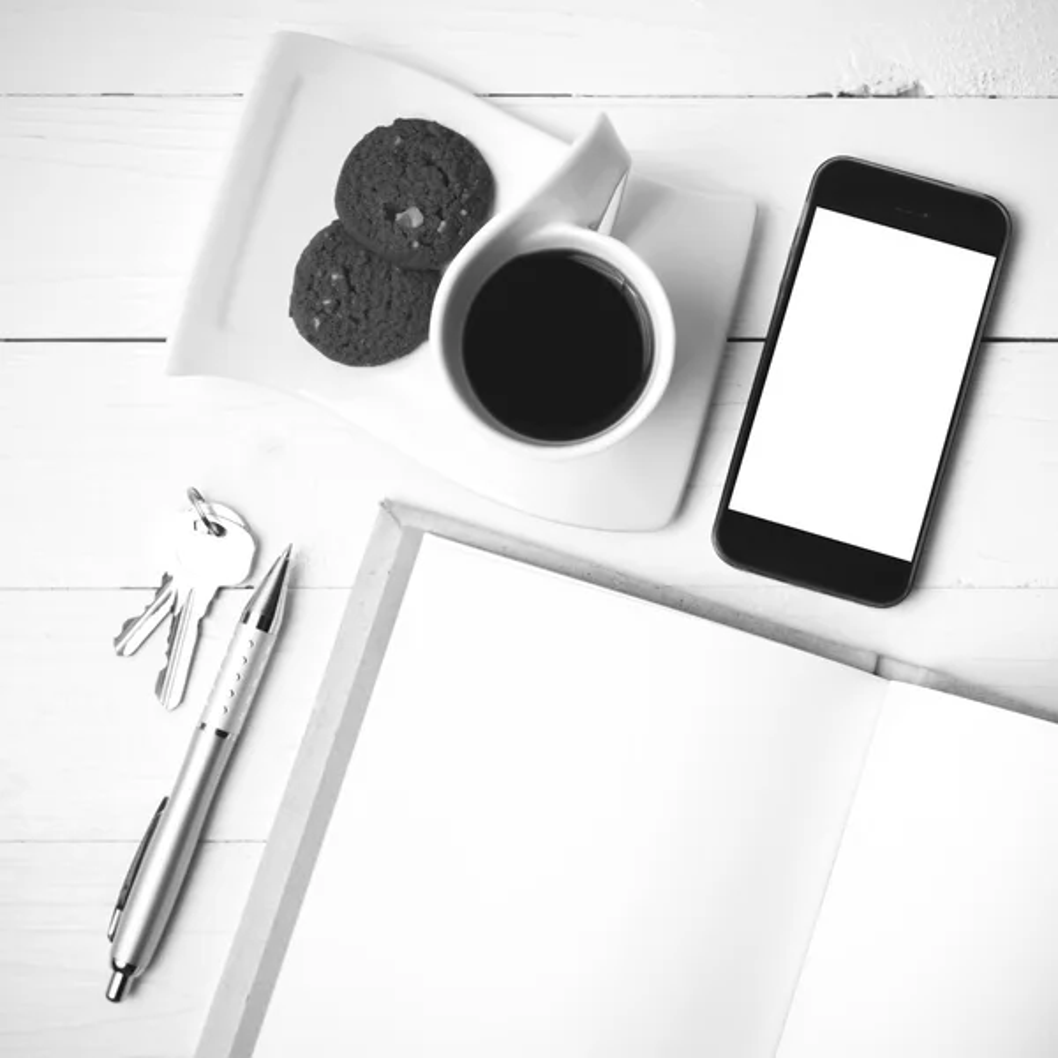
1. What's the range from the camera to the white coffee cup @ (579, 237)?
43.8 cm.
2. How far is the smartphone from me, looking through this camera?
49.2 cm.
3. distance camera the silver ballpoint pen
49.4 cm.
4. Tell me the distance between the surface at (207, 716) and the white square plate @ (408, 388).
11.7 cm.
5. How much distance separates the camera from the coffee cup @ (558, 318)?
45.2 cm.
